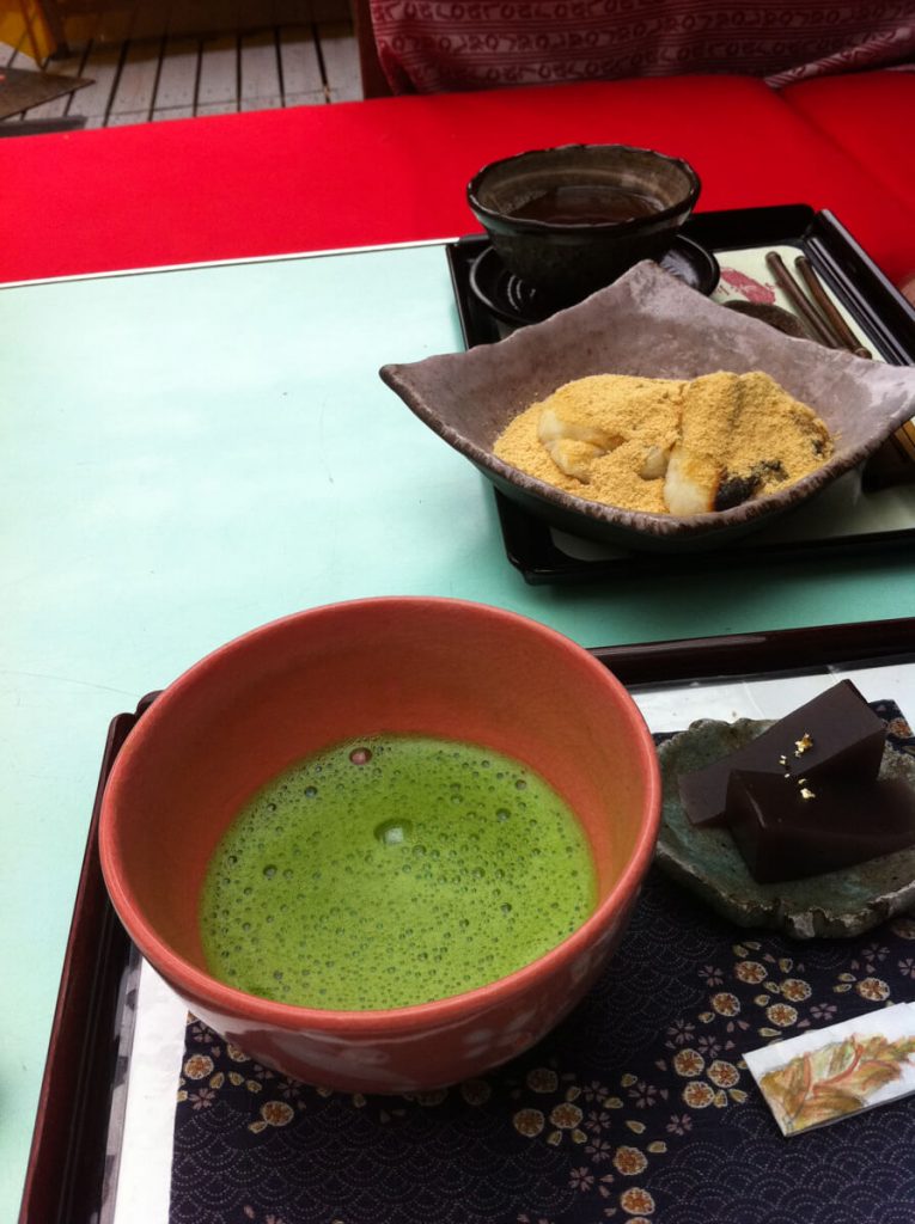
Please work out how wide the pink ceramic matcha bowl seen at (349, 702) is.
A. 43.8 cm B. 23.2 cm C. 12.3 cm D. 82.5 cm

C

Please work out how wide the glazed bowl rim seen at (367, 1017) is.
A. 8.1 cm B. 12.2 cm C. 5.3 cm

B

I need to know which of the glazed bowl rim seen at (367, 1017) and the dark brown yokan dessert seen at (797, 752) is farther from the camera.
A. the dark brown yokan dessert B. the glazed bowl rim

A

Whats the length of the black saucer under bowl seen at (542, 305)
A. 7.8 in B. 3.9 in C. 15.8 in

B

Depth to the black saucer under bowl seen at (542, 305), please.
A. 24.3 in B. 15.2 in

A

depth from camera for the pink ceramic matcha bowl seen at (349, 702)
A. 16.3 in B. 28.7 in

A

